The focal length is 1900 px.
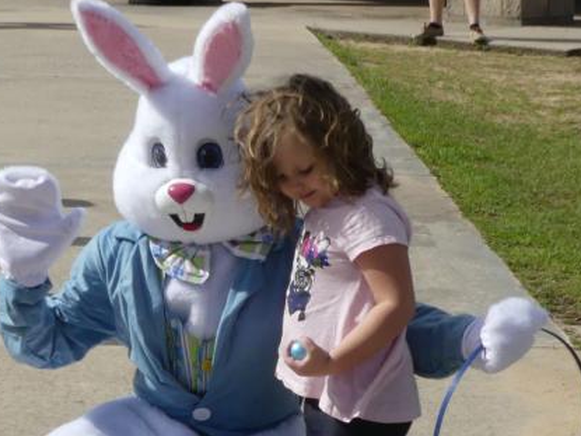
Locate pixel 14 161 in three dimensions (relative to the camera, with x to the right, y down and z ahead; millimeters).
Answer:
(-1452, -295, 9982)

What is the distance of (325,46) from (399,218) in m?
12.3

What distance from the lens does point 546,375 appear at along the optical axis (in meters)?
6.31

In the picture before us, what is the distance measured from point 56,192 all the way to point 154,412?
55 cm

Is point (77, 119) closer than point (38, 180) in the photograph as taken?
No

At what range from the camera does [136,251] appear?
408 centimetres

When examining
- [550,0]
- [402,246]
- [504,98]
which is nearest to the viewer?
[402,246]

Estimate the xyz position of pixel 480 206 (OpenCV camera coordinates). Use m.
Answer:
(0.93, -0.05, 9.36)

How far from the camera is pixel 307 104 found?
3620 millimetres

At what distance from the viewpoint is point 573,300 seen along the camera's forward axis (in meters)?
7.42

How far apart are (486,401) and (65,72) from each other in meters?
8.02

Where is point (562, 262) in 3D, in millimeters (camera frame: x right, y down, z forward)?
(1154, 191, 8106)

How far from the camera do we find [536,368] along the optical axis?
6.41m

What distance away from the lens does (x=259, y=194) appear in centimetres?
378

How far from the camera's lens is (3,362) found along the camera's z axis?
6.24m

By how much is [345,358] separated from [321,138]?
0.42m

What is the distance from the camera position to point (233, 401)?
4.02m

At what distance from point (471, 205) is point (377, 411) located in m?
5.78

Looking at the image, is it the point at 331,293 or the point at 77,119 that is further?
the point at 77,119

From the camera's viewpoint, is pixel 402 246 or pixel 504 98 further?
pixel 504 98

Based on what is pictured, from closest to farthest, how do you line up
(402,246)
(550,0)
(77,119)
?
(402,246), (77,119), (550,0)

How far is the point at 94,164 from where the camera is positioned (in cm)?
983

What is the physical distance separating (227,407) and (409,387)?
51 cm
